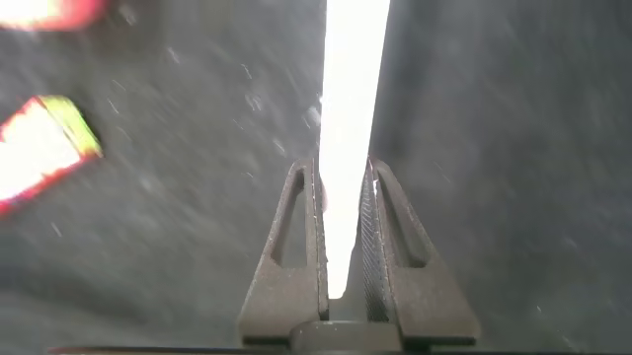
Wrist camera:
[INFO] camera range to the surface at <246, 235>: 0.183 m
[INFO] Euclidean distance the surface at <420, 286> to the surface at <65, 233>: 0.229 m
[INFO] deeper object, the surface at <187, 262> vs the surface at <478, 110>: the surface at <187, 262>
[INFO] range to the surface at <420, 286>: 0.076 m
